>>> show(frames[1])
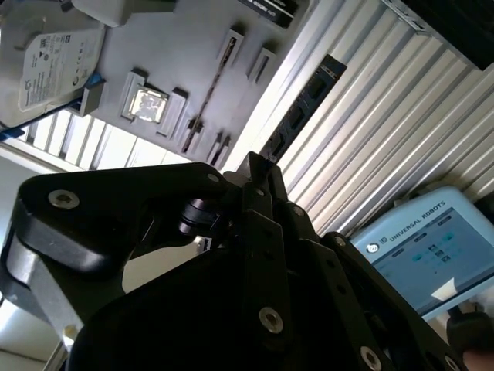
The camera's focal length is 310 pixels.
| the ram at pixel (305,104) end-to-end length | 0.05 meters. |
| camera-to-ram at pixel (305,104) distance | 0.14 meters. |
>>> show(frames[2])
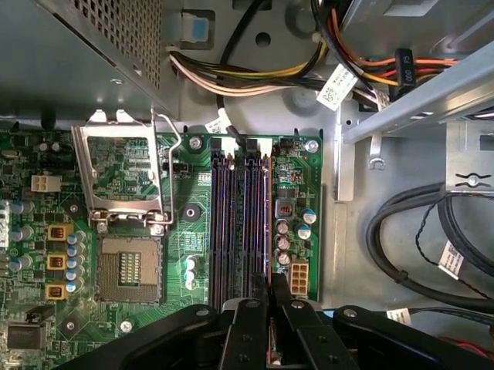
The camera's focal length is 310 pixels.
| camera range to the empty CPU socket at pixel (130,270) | 0.19 meters. |
